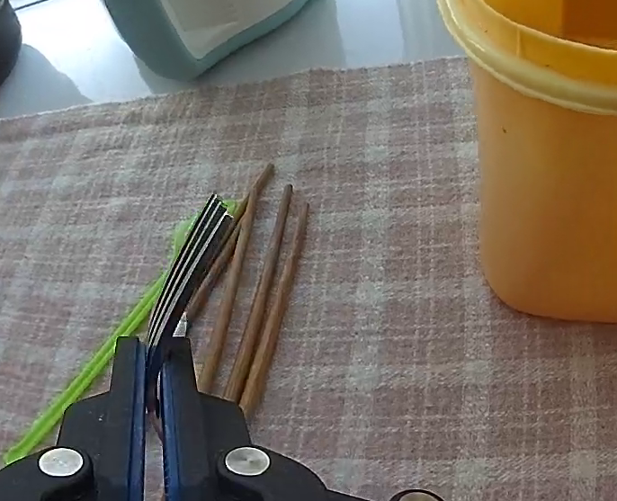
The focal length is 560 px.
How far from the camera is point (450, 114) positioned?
0.286 m

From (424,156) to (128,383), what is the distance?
21.5 cm

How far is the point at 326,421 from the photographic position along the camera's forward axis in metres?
0.216

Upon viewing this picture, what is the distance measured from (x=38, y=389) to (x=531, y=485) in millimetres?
228

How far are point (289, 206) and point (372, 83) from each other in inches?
3.73

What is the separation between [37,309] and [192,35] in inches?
7.18

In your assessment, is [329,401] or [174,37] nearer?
[329,401]

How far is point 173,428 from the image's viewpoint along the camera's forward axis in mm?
86

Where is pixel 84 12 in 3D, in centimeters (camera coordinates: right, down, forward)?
(-20.0, -22.4, 45.0)

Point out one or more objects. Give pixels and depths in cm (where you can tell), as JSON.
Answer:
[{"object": "metal fork", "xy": [195, 260]}, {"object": "green plastic spoon", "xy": [91, 369], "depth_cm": 24.4}]

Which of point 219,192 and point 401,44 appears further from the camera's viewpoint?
point 401,44

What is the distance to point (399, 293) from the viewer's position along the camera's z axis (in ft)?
0.788

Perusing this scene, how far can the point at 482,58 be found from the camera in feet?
0.395

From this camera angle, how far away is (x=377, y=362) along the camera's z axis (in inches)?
8.88

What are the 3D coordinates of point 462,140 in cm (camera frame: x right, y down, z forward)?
(8.2, -5.4, 27.6)

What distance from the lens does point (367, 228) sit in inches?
10.25

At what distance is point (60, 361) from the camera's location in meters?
0.251
